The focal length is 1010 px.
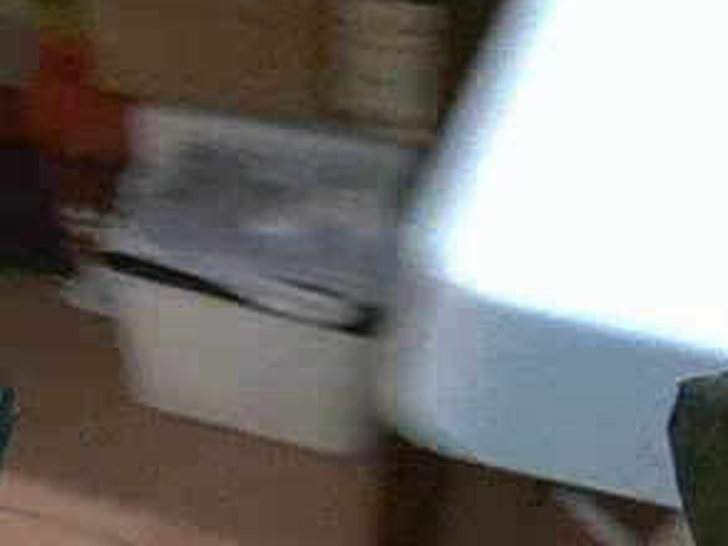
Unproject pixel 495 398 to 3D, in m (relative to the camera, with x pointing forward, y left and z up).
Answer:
(0.190, -0.024, -0.023)

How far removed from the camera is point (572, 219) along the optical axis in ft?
0.683

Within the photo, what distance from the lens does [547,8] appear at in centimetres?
32.4

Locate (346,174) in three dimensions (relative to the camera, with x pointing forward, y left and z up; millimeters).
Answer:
(1113, 21, 106)

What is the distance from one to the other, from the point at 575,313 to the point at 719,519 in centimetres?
8.6

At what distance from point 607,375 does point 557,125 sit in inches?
3.37

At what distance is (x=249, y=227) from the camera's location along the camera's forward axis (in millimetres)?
1031

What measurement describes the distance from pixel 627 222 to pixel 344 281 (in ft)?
2.532

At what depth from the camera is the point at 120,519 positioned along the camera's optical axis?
3.393 ft

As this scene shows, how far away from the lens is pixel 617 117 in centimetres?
25.4

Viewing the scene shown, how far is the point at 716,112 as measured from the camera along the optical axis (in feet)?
0.851

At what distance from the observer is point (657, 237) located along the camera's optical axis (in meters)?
0.206

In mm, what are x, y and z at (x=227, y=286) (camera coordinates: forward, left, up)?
(997, 136, -14)

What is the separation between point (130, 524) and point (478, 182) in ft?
2.934

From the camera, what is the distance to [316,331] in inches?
39.39

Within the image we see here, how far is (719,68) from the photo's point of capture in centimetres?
28.5

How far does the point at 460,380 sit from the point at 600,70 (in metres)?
0.121
